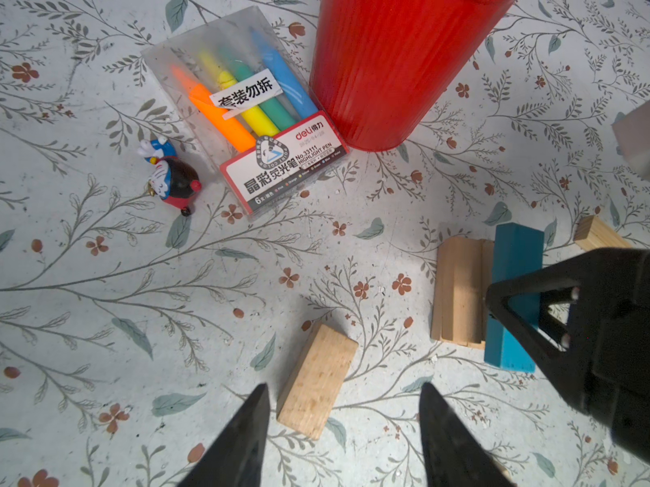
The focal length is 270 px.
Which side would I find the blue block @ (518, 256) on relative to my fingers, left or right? right
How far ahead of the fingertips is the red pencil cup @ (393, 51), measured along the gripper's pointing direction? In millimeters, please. 118 mm
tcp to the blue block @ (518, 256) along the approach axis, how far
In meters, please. 0.099 m
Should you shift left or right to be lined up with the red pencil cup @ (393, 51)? right
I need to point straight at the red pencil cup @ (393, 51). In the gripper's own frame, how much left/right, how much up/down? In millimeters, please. right 30 mm, up 109 mm
